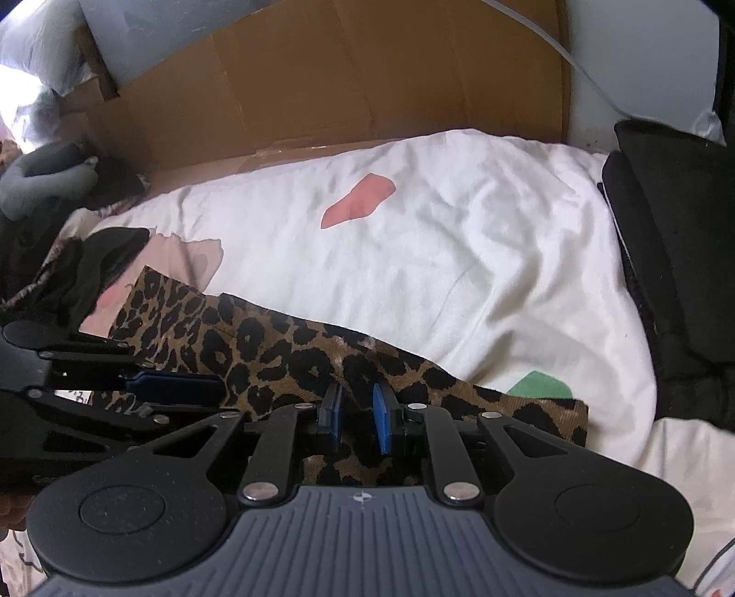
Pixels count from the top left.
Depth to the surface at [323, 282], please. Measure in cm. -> About 25.1 centimeters.
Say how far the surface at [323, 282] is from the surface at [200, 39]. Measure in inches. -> About 17.0 inches.
